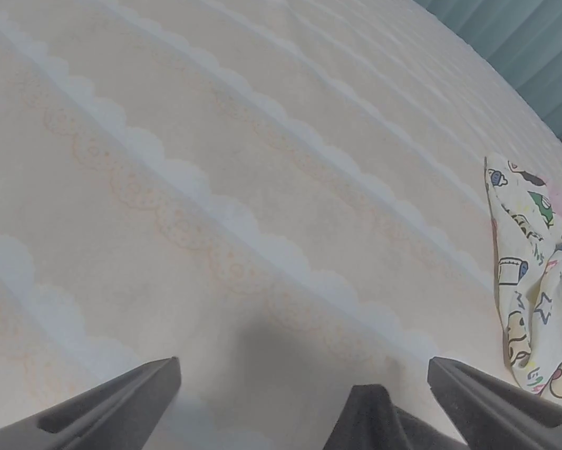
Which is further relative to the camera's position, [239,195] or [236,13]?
[236,13]

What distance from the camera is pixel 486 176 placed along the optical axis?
230mm

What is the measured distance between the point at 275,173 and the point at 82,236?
9.3 cm

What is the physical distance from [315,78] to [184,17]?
0.116 meters

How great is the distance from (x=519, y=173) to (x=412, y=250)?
0.209m

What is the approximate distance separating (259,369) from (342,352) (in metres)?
0.037

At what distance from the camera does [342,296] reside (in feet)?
0.398

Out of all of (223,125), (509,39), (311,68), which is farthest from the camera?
(509,39)

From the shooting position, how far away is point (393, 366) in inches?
4.46

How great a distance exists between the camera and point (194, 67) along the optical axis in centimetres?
15.6

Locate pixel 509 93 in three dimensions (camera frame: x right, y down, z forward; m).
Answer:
(0.670, -0.398, 0.606)

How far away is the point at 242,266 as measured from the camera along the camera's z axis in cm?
11.2

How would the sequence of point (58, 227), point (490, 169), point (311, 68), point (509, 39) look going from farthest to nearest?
1. point (509, 39)
2. point (490, 169)
3. point (311, 68)
4. point (58, 227)

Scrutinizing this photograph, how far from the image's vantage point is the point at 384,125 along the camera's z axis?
7.89 inches

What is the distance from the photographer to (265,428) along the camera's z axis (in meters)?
0.086

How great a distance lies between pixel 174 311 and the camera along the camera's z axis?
3.75 inches

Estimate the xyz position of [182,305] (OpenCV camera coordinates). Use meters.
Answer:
(-0.037, 0.030, 0.097)

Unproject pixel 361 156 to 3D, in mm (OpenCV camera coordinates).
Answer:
(52, -45, 171)

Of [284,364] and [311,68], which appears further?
[311,68]

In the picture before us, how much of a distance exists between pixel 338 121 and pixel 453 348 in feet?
0.527

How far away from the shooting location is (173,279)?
3.95 inches

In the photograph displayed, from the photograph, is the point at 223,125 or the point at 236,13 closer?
the point at 223,125
